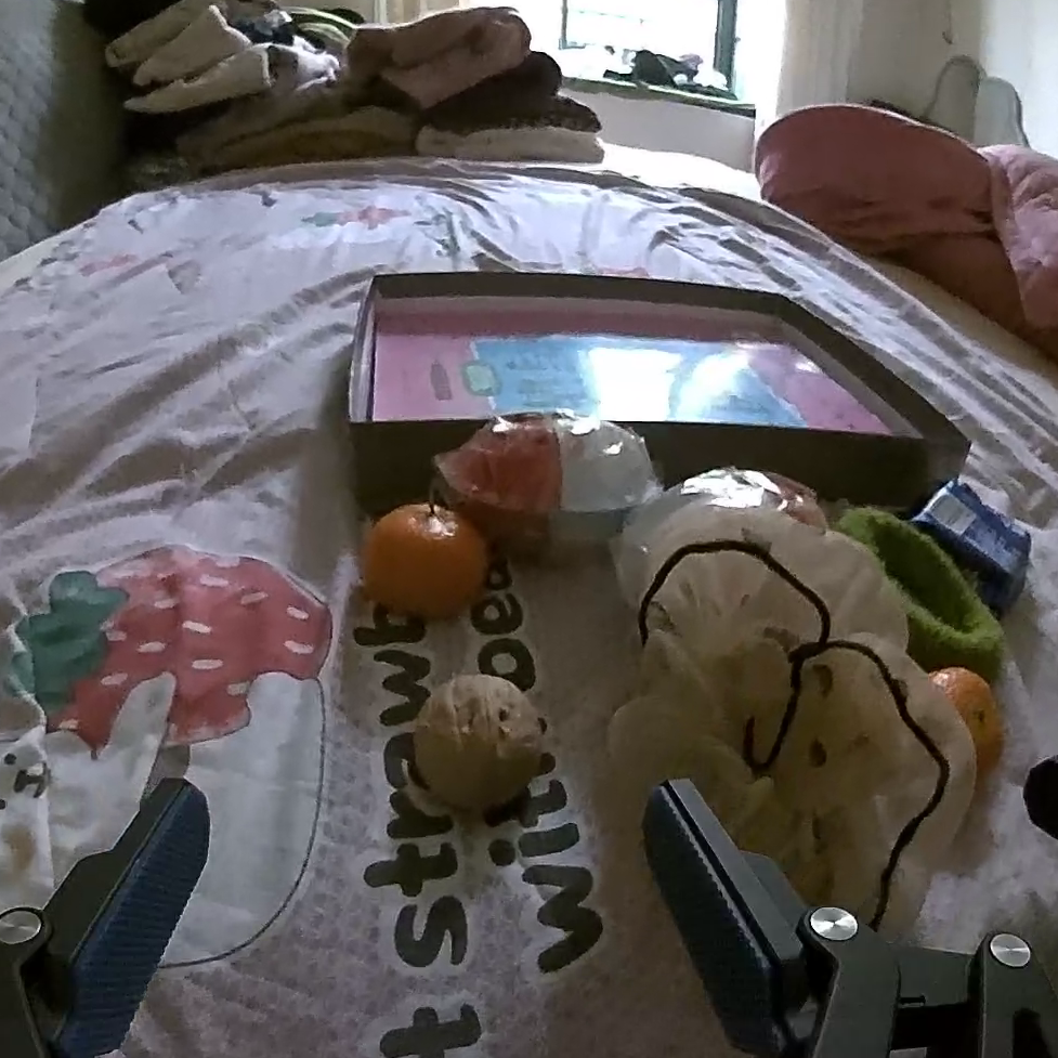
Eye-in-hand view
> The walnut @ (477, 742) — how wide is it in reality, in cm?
approx. 3.3 cm
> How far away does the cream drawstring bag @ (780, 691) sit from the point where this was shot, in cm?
approx. 14.2 cm
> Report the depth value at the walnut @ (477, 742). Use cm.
approx. 15.7 cm
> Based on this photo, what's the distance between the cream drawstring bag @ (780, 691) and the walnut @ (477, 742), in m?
approx. 0.074 m
